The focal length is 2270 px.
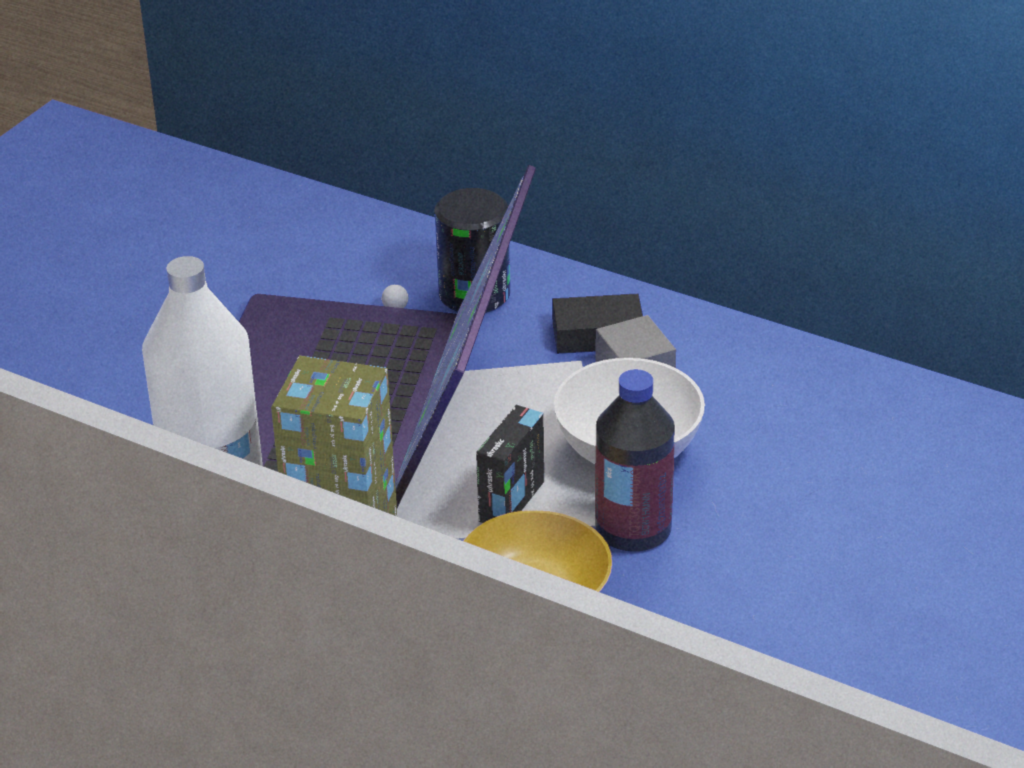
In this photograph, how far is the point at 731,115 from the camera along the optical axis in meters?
2.418

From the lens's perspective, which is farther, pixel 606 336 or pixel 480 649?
pixel 606 336

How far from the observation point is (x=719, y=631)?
6.374ft

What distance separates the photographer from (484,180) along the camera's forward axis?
2652 millimetres

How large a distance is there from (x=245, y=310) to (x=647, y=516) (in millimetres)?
529

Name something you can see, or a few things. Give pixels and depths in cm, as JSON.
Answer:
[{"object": "box", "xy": [510, 464], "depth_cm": 201.1}, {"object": "can", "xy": [468, 244], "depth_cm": 225.6}]

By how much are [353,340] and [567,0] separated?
0.468m

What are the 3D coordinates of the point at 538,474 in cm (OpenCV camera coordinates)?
(2.4, 8.3, 207.9)

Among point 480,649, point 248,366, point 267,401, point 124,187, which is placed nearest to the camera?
point 480,649

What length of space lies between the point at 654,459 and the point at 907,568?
0.248m

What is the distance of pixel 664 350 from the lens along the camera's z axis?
218.1 centimetres

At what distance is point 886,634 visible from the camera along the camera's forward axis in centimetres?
193.6

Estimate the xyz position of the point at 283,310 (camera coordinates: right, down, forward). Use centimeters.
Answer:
(-23.1, -7.4, 230.0)

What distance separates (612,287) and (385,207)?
0.288 meters

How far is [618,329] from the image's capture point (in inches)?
86.97

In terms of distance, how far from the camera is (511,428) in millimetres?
2029

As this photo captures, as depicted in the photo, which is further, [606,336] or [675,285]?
[675,285]

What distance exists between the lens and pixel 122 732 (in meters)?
1.707
